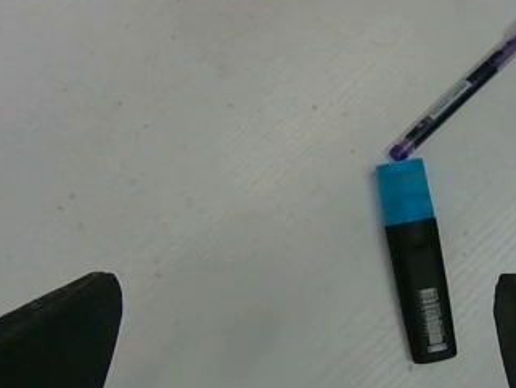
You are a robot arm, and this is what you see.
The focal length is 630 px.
Query: Is the 10 mm opening of the gripper too small for the blue cap at (405, 194)? Write 1 for yes and 0 for no.
Result: 1
Query: Right or left? Which way must the blue cap at (405, 194) be moved for it to appear horizontally centred in the photo?
Result: Left.
